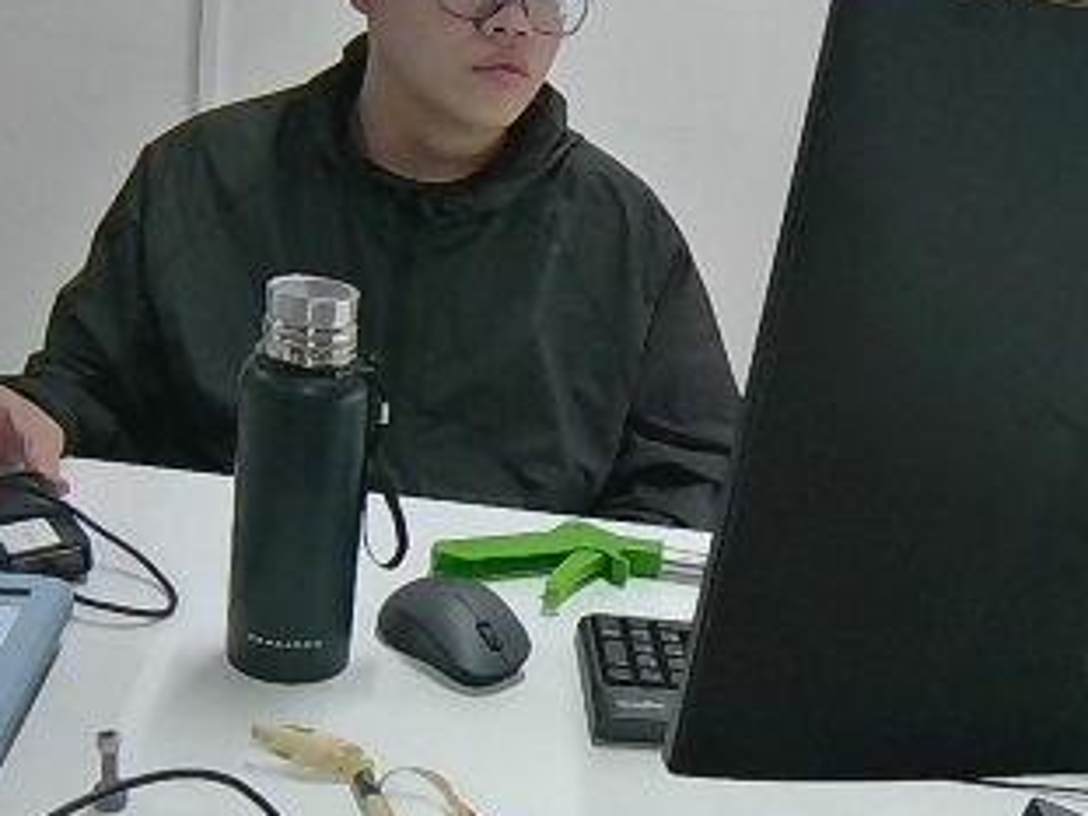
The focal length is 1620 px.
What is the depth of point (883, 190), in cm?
54.9
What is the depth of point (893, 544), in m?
0.622
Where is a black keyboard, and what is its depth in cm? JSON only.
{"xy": [631, 656], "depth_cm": 99.3}
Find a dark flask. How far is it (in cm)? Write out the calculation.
Pixel: (306, 397)
Endpoints: (289, 681), (309, 279)
Size in pixels = sqrt((309 - 289)**2 + (681 - 279)**2) = 402 px
True size ~ 22.9 cm
Depth = focal length * true size / size in pixels = 1620 * 22.9 / 402 = 92.3 cm
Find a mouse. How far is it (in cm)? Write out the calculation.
Pixel: (453, 625)
Endpoints: (397, 592), (522, 664)
Size in pixels = sqrt((522 - 397)**2 + (664 - 592)**2) = 144 px
True size ~ 9.0 cm
Depth = focal length * true size / size in pixels = 1620 * 9.0 / 144 = 101.2 cm
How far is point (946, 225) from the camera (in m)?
0.563
